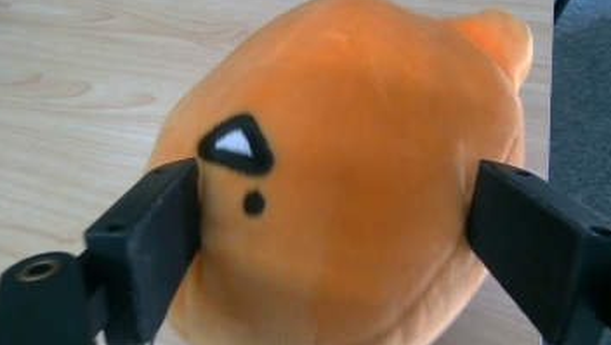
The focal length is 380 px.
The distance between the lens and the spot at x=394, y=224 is 9.1 centimetres.
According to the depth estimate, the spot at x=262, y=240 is 9.0 centimetres from the camera.
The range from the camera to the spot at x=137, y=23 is 26.4 centimetres.
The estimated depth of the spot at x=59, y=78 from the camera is 24.9 centimetres.
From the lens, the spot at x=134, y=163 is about 21.4 centimetres away.
